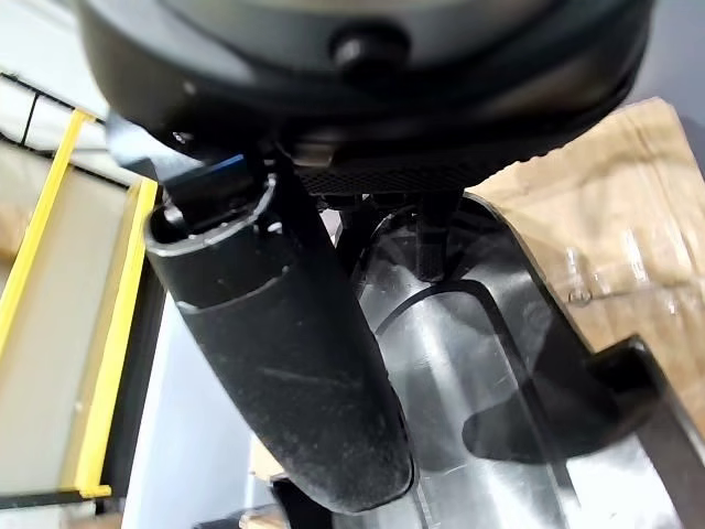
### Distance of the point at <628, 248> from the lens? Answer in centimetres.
Approx. 16.0 centimetres

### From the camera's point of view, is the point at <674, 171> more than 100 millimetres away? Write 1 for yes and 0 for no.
1

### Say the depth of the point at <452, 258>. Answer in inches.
Approx. 5.8 inches

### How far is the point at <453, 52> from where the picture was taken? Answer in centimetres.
Approx. 4.5 centimetres

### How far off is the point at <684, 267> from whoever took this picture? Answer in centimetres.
Approx. 14.4 centimetres

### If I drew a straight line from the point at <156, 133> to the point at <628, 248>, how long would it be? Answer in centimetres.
Approx. 19.7 centimetres

